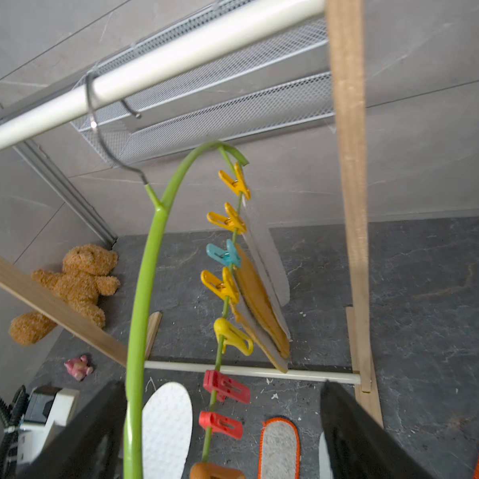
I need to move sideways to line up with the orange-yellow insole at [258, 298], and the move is 1.5 in to the right.
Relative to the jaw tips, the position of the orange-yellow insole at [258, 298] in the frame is higher.
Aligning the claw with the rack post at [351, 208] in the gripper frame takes 2.9 in to the right and 1.3 in up.
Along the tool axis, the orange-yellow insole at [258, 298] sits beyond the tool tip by 8.2 in.
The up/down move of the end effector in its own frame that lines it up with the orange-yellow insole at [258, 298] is 4.9 in down.
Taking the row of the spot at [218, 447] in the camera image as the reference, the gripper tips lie above it.
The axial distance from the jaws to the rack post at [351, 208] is 3.5 in.
